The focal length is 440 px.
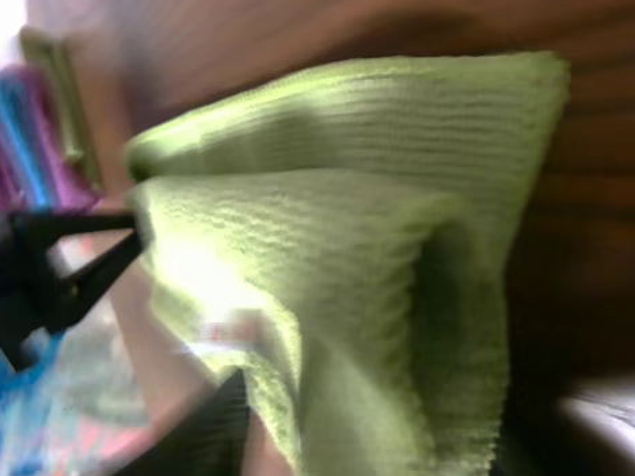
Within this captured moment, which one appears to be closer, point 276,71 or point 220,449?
point 220,449

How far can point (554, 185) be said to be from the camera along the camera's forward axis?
6.3cm

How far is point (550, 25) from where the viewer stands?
5.8 cm

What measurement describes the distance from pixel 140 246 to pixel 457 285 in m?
0.256

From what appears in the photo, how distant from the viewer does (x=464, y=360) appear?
0.073 m

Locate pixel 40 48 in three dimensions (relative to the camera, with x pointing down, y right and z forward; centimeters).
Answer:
(-19.2, -27.8, 46.1)

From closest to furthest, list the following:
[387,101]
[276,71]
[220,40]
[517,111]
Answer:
1. [517,111]
2. [387,101]
3. [276,71]
4. [220,40]

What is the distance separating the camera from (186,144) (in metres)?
0.185

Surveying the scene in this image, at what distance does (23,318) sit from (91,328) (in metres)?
1.081

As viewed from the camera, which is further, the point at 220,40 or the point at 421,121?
the point at 220,40

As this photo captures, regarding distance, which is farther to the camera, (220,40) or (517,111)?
(220,40)

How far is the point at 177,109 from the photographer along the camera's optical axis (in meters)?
0.198

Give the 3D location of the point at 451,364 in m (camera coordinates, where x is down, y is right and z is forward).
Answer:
(0.022, 0.023, 0.074)

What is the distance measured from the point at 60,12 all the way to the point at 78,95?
8.4 centimetres

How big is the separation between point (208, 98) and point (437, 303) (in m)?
0.125

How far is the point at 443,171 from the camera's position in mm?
78

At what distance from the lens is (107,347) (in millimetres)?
1220

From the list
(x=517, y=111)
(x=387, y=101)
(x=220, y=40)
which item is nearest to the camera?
(x=517, y=111)

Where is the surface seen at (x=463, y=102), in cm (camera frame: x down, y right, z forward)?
(-2.2, 2.4, 7.0)

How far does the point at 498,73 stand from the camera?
0.212 feet

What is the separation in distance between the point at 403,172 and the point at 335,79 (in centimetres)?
2.7

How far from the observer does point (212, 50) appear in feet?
0.482

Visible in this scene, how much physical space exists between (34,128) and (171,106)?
322 mm
